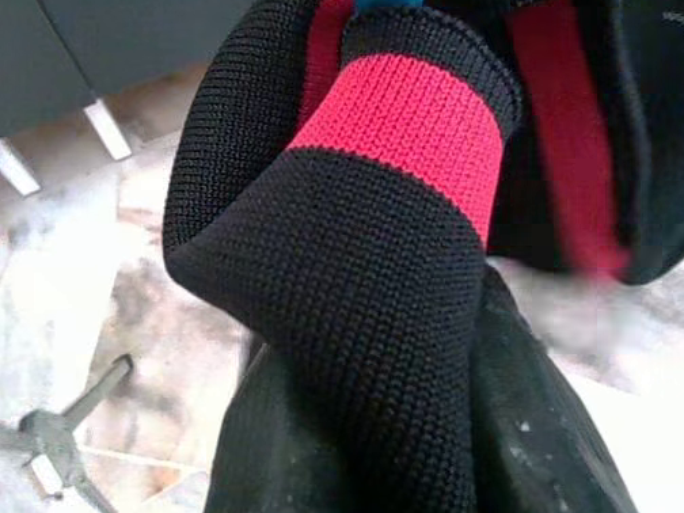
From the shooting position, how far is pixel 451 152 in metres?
0.063

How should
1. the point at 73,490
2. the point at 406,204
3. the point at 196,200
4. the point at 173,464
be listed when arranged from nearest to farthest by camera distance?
the point at 406,204 < the point at 196,200 < the point at 73,490 < the point at 173,464

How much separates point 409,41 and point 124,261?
95.9 cm

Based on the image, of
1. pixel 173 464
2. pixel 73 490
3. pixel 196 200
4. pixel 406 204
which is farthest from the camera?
pixel 173 464

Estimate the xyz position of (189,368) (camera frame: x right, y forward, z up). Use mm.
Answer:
(-230, 832, -169)

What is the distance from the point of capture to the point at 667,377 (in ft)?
2.523

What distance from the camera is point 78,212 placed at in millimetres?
1013

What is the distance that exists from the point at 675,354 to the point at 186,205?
0.871 meters

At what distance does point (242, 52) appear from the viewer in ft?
0.301

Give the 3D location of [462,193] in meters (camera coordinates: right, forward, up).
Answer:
(0.014, 0.063, 0.007)

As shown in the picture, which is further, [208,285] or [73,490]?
[73,490]

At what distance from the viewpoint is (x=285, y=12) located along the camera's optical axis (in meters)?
0.089

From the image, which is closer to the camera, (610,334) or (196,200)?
(196,200)

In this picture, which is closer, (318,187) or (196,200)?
(318,187)

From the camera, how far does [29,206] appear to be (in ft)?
3.375

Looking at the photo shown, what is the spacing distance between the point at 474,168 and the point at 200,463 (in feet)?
2.562

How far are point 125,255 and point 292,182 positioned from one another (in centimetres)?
96.3

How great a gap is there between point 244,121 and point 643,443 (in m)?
0.805

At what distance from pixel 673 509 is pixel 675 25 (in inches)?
22.64

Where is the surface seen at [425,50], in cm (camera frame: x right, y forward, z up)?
(1.0, 6.7, 2.5)

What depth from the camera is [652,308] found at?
2.708 feet

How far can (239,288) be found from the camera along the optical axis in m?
0.061

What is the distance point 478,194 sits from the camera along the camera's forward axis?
6.5 centimetres
